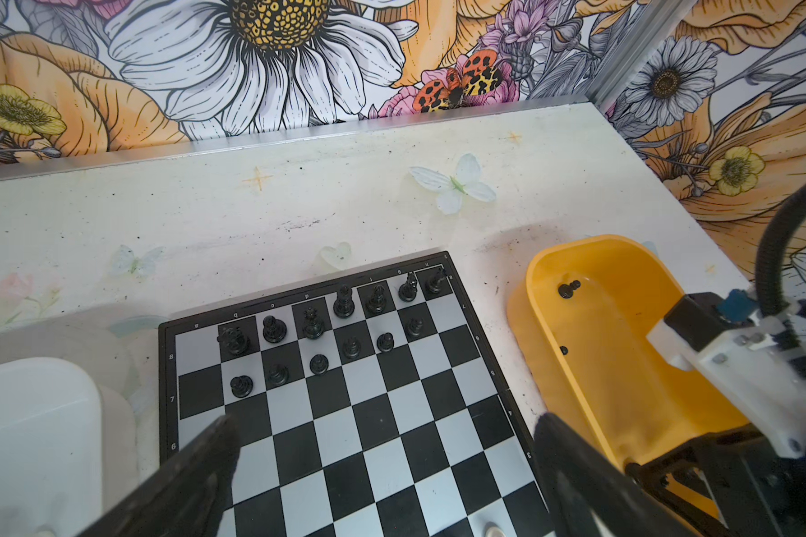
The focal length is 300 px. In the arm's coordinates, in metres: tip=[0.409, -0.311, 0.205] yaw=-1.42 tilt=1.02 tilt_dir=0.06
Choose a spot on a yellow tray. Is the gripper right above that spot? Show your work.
Yellow tray: at (638, 406)
Where the gripper would land: (355, 450)
Offset right in the picture ≈ 0.279 m
Offset up in the picture ≈ 0.033 m
Picture right, in the arm's axes = (cos(yaw), sin(yaw)) = (cos(-1.42), sin(-1.42)) = (0.150, -0.989)
Picture up, in the arm's axes = (-sin(yaw), cos(yaw)) = (0.989, 0.150)
Move = offset right × picture right + offset up × picture up = 0.279 × (0.150, -0.989) + 0.033 × (0.989, 0.150) = (0.074, -0.271) m
New position = tip + move = (0.409, -0.311) + (0.074, -0.271) = (0.483, -0.582) m
Length of the move = √(0.074² + (-0.271)²) = 0.281 m
Lined up (within 0.02 m)? 0.281 ≥ 0.02, so no
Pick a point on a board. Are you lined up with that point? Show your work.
Board: at (385, 449)
Where the gripper would land: (355, 450)
Offset right in the picture ≈ 0.024 m
Offset up in the picture ≈ 0.000 m
Picture right, in the arm's axes = (cos(yaw), sin(yaw)) = (cos(-1.42), sin(-1.42)) = (0.150, -0.989)
Picture up, in the arm's axes = (-sin(yaw), cos(yaw)) = (0.989, 0.150)
Move = offset right × picture right + offset up × picture up = 0.024 × (0.150, -0.989) + 0.000 × (0.989, 0.150) = (0.004, -0.024) m
New position = tip + move = (0.409, -0.311) + (0.004, -0.024) = (0.413, -0.335) m
Length of the move = √(0.004² + (-0.024)²) = 0.024 m
Lined up (within 0.02 m)? 0.024 ≥ 0.02, so no
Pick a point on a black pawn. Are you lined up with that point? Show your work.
Black pawn: at (241, 384)
Where the gripper would land: (355, 450)
Offset right in the picture ≈ -0.091 m
Offset up in the picture ≈ 0.042 m
Picture right, in the arm's axes = (cos(yaw), sin(yaw)) = (cos(-1.42), sin(-1.42)) = (0.150, -0.989)
Picture up, in the arm's axes = (-sin(yaw), cos(yaw)) = (0.989, 0.150)
Move = offset right × picture right + offset up × picture up = -0.091 × (0.150, -0.989) + 0.042 × (0.989, 0.150) = (0.028, 0.096) m
New position = tip + move = (0.409, -0.311) + (0.028, 0.096) = (0.437, -0.215) m
Length of the move = √(0.028² + 0.096²) = 0.100 m
Lined up (within 0.02 m)? 0.100 ≥ 0.02, so no
